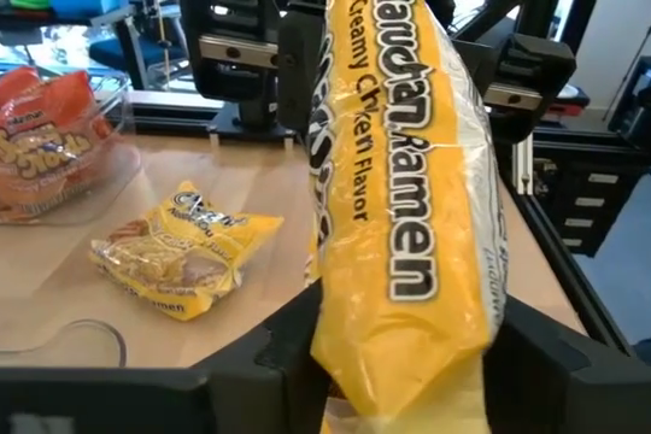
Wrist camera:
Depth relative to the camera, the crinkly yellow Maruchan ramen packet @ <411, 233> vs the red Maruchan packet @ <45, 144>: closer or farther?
closer
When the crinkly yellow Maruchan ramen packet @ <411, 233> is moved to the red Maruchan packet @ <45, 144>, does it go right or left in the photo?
left
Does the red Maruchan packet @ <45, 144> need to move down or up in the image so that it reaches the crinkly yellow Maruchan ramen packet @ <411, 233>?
down
